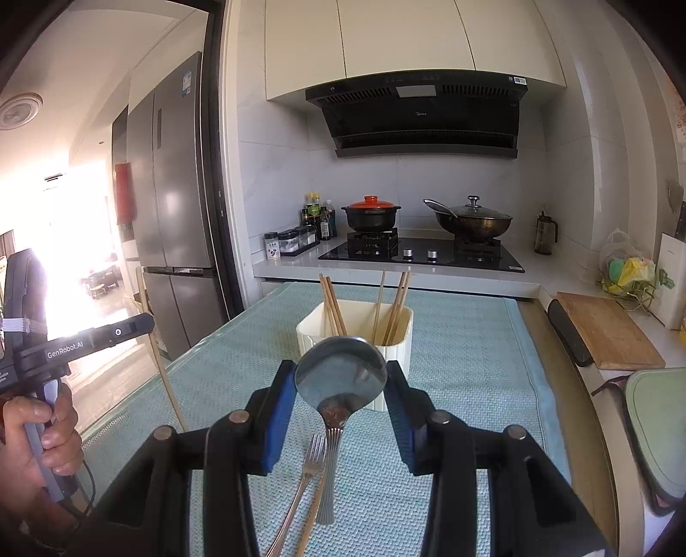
**the red-lidded pot how wide**
20.3 cm

**In terms of depth, which comes first from the camera: the metal spoon or the fork?**
the metal spoon

**Which is the closer of the two, the lidded wok or the steel fridge?**
the lidded wok

